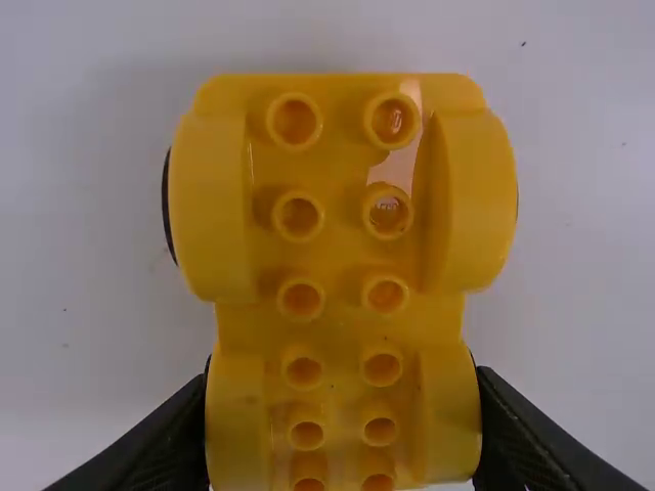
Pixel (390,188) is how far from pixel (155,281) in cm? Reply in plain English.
~7.6 cm
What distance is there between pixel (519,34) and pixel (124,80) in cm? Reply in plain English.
The distance is about 9.4 cm.
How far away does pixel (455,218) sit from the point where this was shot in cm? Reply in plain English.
It's 6.6 cm away.
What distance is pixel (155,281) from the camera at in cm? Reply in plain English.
I'd say 11.2 cm.
